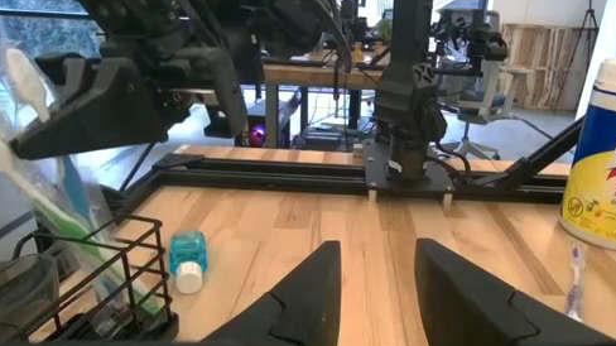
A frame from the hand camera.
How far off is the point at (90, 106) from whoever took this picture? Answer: approximately 0.265 m
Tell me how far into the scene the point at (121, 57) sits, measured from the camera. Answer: approximately 0.271 m
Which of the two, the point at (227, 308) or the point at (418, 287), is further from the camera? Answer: the point at (227, 308)
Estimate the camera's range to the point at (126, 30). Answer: approximately 0.290 m
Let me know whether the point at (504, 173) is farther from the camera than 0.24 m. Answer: yes
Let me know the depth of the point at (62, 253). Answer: approximately 0.289 m
